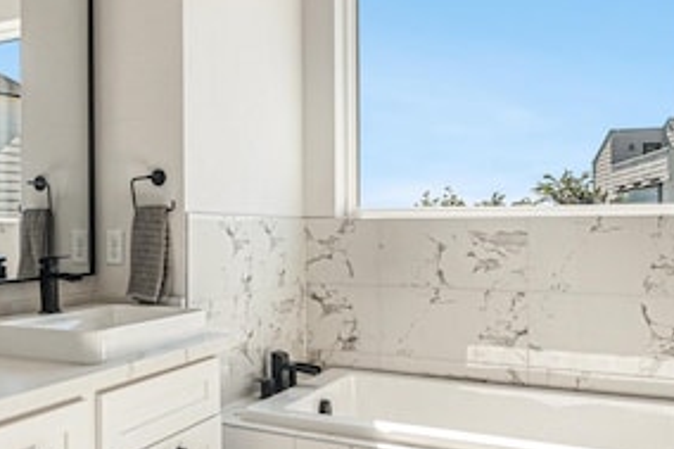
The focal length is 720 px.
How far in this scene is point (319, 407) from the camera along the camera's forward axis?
276cm

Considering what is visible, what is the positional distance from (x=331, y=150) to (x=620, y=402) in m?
1.52

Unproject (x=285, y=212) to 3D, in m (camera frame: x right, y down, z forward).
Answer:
(-0.24, -0.05, 3.18)

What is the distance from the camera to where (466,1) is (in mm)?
3283

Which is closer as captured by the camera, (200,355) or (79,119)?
(200,355)

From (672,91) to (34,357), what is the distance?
8.14 ft

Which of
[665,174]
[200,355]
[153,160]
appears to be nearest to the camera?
[200,355]

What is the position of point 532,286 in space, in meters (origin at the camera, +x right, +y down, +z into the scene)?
(0.74, 0.25, 3.03)

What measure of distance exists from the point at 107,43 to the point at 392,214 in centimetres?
141

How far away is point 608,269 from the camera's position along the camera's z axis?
295cm

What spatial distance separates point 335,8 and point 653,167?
145 centimetres

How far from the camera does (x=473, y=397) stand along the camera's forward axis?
2.98 metres

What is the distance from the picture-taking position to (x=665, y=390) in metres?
2.87

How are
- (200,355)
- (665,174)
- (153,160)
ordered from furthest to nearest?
(665,174)
(153,160)
(200,355)

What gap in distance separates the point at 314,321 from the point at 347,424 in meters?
0.99

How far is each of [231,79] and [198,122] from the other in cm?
32

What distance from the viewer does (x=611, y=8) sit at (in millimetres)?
3098

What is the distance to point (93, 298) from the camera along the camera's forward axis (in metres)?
2.49

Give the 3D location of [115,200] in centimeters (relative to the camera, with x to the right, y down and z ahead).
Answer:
(-80, -9, 251)

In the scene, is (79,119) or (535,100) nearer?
(79,119)

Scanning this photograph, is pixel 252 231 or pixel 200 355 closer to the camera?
pixel 200 355

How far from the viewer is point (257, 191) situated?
115 inches

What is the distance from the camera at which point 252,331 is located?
2.84 m
